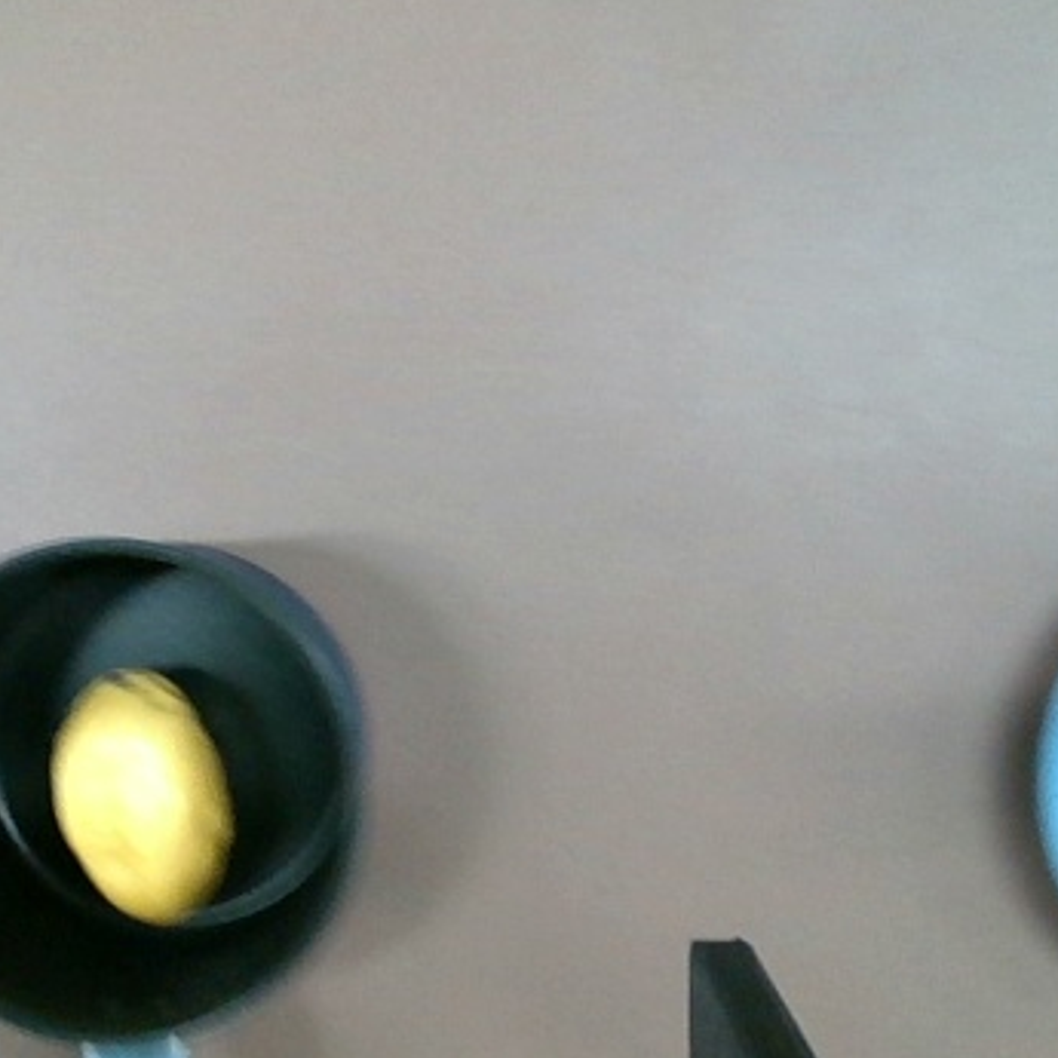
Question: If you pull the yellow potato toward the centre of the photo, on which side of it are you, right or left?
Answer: right

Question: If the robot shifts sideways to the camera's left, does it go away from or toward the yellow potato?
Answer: toward

